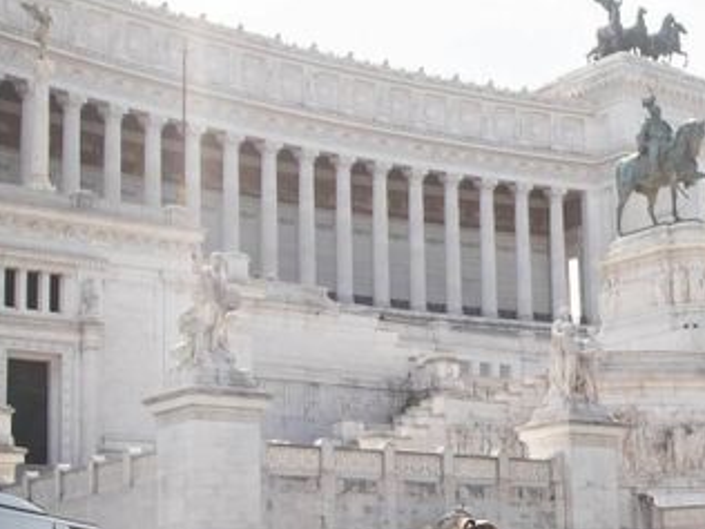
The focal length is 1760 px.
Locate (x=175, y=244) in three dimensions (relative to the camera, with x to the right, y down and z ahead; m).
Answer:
(-5.51, -0.62, 55.25)

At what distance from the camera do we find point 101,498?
120 ft

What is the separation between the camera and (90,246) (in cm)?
5334

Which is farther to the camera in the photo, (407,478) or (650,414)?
(650,414)

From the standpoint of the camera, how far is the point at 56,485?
38.9m

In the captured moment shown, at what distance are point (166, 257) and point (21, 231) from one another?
4.84m

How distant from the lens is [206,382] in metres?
33.6

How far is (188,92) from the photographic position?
8028cm

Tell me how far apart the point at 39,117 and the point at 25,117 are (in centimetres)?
162

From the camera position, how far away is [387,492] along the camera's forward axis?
35.7 metres

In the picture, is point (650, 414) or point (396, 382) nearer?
point (650, 414)

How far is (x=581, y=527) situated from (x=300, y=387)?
22.9 meters

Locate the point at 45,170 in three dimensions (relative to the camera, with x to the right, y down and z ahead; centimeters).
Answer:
(-1190, -363, 6920)

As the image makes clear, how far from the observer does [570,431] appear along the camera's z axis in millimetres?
37921

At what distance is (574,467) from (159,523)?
943cm

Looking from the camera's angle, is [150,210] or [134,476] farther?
[150,210]

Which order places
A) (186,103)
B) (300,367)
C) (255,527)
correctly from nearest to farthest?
(255,527) → (300,367) → (186,103)

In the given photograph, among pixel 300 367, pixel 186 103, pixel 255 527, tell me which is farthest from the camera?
pixel 186 103

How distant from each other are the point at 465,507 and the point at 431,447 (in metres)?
9.04

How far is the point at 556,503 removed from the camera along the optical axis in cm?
3767

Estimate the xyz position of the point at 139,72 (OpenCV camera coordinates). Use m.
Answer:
(-9.32, -8.41, 77.95)

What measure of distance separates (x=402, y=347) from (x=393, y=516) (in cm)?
3128

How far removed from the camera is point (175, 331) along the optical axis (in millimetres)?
54335
